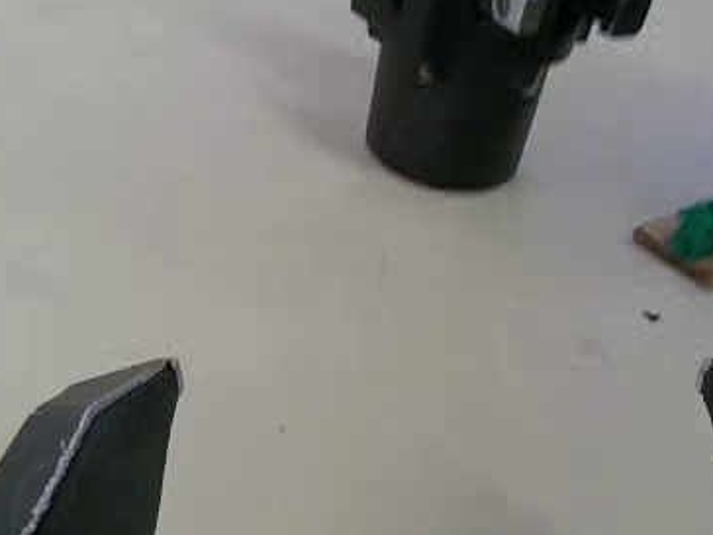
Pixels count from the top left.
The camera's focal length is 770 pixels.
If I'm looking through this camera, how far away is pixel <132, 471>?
8.3cm
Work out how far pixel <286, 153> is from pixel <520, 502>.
12.8cm
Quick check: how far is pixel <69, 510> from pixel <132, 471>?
1.6cm
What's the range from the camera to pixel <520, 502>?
13.4cm
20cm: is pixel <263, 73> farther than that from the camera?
Yes
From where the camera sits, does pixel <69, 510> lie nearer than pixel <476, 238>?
Yes
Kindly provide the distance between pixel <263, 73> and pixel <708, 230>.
14.9cm
